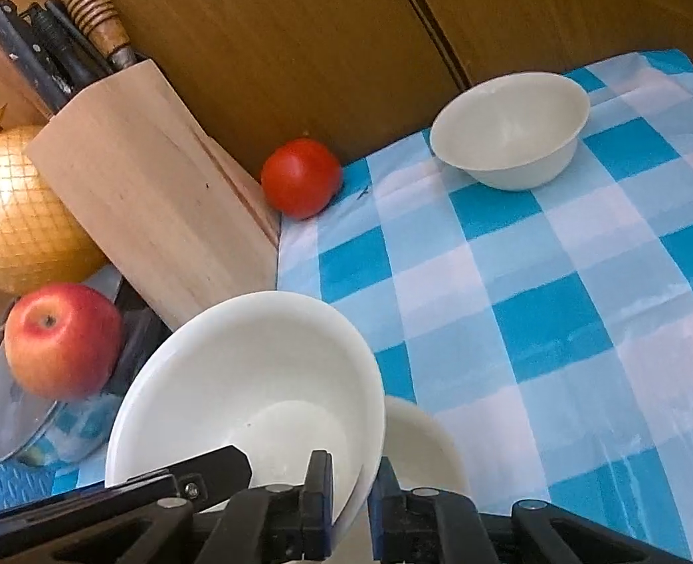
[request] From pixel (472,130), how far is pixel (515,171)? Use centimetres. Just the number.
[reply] 7.7
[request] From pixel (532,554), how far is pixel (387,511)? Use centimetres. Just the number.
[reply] 3.4
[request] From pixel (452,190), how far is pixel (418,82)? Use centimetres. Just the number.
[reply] 11.7
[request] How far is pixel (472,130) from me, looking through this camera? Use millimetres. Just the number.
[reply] 347
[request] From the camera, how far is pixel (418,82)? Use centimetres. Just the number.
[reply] 40.5
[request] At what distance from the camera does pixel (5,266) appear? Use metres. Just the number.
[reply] 0.312
